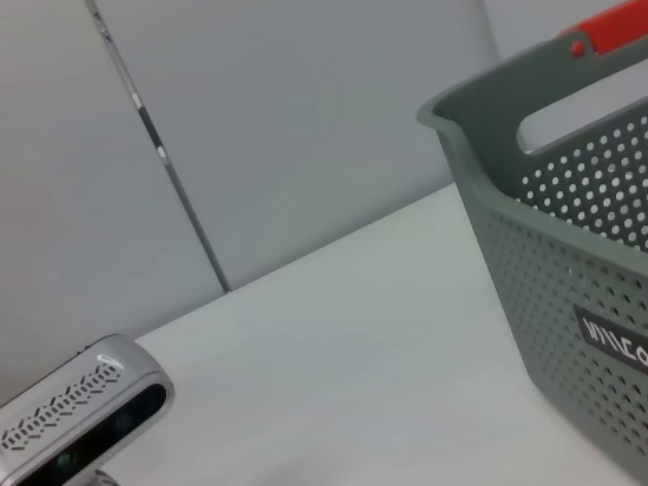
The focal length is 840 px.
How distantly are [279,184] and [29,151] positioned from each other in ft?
0.804

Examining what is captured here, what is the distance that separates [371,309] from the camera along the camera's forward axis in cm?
71.6

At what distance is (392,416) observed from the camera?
0.569m

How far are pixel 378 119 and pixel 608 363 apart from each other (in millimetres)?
520

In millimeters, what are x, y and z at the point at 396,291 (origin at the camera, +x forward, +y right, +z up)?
(728, 63, -42)

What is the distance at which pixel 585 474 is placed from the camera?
1.504ft

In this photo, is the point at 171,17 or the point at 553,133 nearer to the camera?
the point at 171,17

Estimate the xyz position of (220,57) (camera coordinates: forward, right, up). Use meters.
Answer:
(0.810, -0.100, 0.181)

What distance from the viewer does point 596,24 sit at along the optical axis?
1.738 feet

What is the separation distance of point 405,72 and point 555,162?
353 mm

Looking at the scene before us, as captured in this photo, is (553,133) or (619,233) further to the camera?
(553,133)

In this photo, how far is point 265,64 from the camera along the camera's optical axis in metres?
0.825

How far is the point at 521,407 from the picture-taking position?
52.7 centimetres

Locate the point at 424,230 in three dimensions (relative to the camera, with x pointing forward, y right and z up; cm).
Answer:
(82.1, 9.8, 1.2)

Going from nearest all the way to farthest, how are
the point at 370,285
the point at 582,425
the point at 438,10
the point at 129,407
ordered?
the point at 129,407 → the point at 582,425 → the point at 370,285 → the point at 438,10

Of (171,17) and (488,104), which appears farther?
(171,17)

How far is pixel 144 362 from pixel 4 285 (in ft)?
1.627

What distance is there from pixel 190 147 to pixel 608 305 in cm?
54.3

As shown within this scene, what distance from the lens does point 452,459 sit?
509 millimetres

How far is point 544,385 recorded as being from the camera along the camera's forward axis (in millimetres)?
505

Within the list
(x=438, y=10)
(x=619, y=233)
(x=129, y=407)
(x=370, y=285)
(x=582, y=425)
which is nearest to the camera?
(x=129, y=407)

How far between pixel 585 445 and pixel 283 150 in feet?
1.550

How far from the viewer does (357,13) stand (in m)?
0.836
